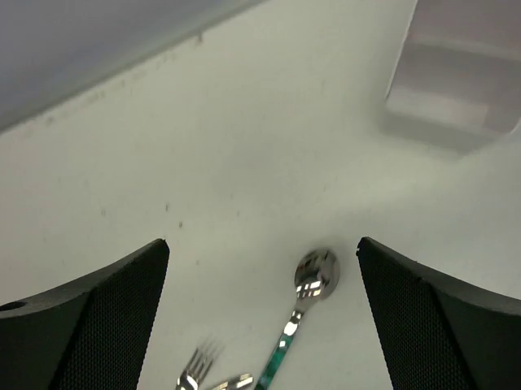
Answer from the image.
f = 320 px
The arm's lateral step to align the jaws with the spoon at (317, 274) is 2.0 inches right.
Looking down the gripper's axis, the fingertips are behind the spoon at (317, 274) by 2.3 inches.
